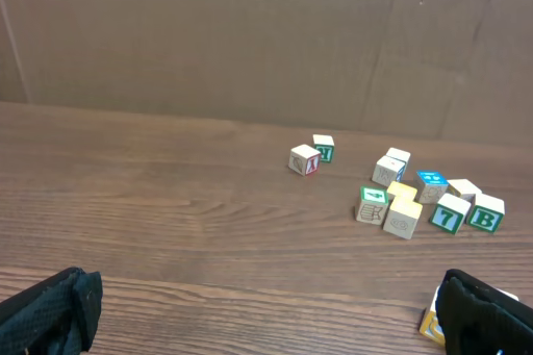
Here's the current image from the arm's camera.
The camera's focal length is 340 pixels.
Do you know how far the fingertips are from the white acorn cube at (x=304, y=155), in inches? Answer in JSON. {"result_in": 14.7}
